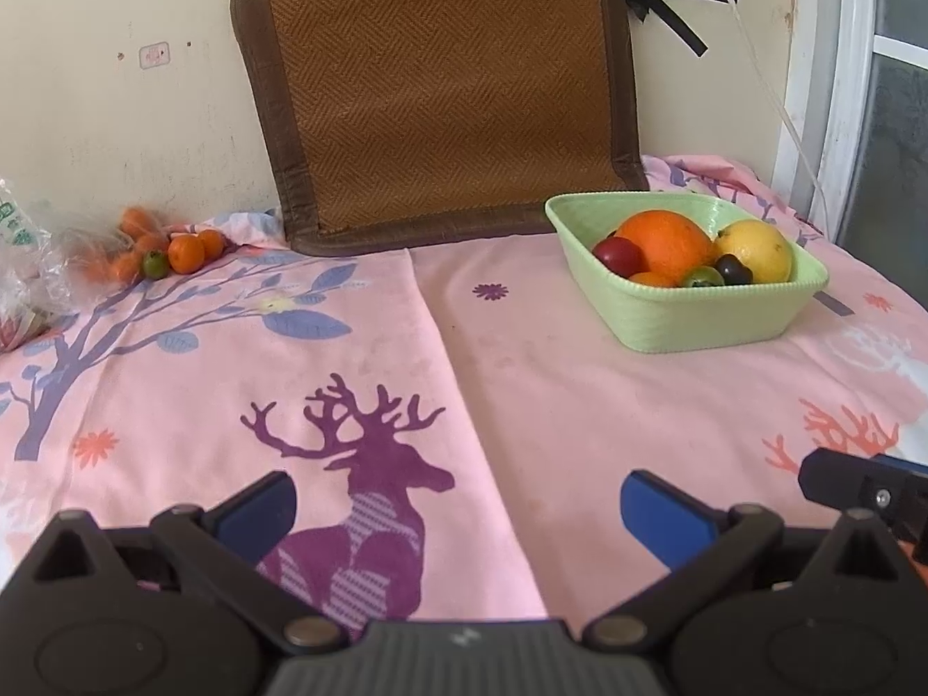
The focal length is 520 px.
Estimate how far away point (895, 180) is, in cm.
42.0
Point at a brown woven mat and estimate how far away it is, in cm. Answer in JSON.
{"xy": [440, 79], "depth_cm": 45.5}
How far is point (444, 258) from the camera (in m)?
0.415
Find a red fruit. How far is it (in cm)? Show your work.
Pixel: (620, 255)
Edges: (603, 239), (638, 273)
Size in pixels = √((638 − 603)² + (273 − 239)²) = 49 px
Physical size ≈ 3.0 cm
Depth = focal length × physical size / size in pixels = 520 × 3.0 / 49 = 31.8 cm
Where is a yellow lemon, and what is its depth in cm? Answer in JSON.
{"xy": [760, 250], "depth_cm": 30.3}
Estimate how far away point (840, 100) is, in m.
0.459
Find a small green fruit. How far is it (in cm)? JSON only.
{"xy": [704, 278], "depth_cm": 28.7}
